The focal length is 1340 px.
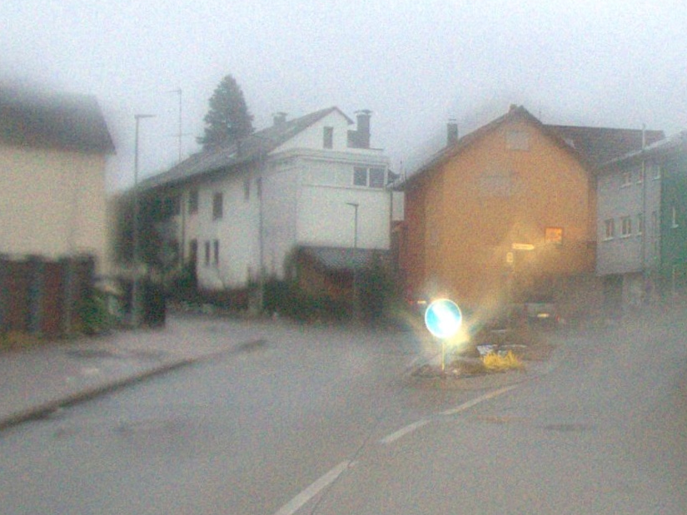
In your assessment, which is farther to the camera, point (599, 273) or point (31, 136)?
point (599, 273)

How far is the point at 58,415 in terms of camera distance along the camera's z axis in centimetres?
1683

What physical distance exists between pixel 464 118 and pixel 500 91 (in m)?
0.72

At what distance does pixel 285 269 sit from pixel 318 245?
2033 millimetres

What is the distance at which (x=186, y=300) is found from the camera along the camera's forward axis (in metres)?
72.4

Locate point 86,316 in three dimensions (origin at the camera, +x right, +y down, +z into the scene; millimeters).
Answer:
(-6181, 1382, 33530)

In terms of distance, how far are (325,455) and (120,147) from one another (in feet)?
95.6

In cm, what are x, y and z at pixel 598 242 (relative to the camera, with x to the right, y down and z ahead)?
(1380, -78, 7204)

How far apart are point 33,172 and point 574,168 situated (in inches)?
1697

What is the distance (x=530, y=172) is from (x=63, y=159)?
135 feet

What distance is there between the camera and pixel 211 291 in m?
70.5

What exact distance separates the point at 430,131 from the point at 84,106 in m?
23.7

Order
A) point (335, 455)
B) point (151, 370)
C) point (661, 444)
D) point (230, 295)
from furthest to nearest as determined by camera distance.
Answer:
point (230, 295), point (151, 370), point (661, 444), point (335, 455)

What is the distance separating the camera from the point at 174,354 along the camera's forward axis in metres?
30.1

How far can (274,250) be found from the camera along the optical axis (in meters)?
63.3

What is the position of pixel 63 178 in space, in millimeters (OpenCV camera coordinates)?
(-8046, -2183, 40238)

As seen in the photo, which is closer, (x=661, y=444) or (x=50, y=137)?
(x=661, y=444)

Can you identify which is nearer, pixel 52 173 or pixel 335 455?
pixel 335 455

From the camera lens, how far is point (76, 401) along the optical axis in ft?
59.5

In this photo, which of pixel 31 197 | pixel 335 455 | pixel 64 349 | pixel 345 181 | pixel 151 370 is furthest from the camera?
pixel 345 181

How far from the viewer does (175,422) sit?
1645 cm

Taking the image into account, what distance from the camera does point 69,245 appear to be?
1581 inches

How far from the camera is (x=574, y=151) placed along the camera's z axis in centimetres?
7665
